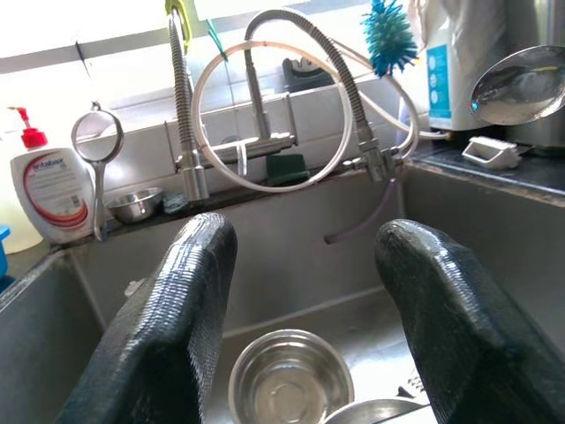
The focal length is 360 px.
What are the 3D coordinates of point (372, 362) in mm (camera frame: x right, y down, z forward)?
(123, 214, 491)

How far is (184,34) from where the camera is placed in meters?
0.508

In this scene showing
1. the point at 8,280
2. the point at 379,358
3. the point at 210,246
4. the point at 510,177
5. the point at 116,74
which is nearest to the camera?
the point at 210,246

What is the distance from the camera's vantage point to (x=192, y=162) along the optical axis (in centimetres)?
35.5

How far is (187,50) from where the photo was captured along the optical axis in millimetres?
508

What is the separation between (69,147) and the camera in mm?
500

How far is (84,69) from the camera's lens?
1.740ft

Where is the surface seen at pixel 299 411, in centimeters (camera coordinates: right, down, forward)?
(1.8, 24.8, 43.1)

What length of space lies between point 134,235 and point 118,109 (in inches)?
9.02

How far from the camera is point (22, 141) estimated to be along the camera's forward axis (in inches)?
19.11

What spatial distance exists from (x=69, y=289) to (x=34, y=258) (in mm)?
63

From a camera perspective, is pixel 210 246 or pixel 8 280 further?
pixel 8 280

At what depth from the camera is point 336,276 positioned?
2.009 feet

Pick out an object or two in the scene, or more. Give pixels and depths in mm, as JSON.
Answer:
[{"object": "bowl", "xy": [290, 387], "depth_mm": 454}]

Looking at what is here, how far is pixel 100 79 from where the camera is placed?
1.819ft

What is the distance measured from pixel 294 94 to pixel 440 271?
55.1 centimetres

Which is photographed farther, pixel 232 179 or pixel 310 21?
pixel 232 179
